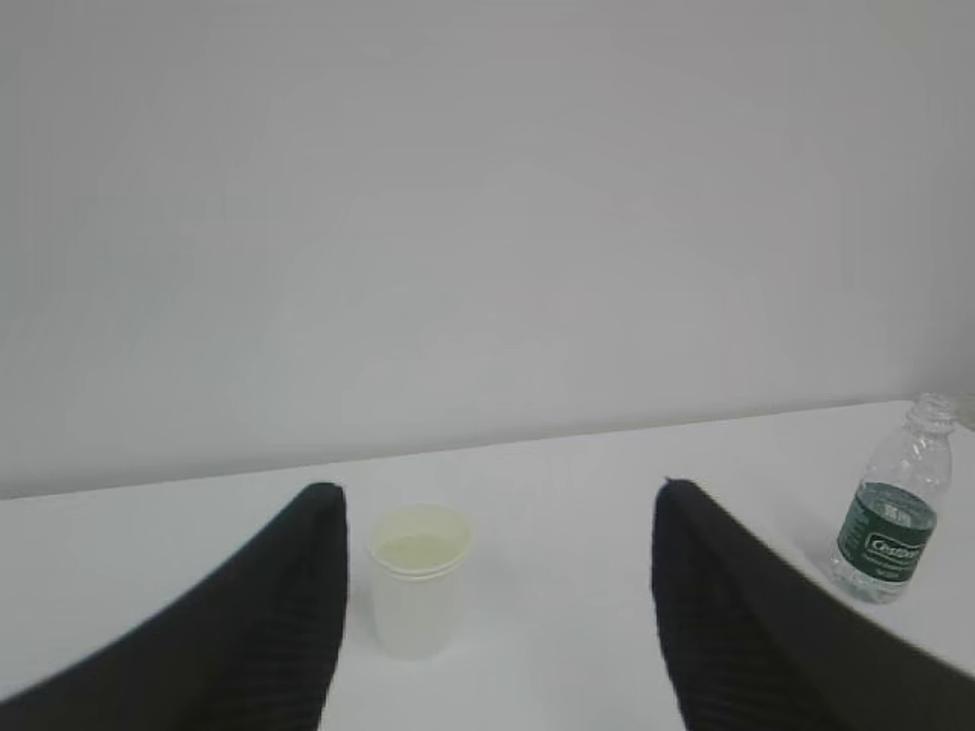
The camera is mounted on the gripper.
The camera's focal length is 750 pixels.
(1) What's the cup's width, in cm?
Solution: About 5.6 cm.
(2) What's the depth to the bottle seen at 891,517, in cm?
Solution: About 57.4 cm.
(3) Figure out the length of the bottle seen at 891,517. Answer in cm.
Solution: About 17.4 cm.
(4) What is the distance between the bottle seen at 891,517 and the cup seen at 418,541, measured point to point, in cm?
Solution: About 35.9 cm.
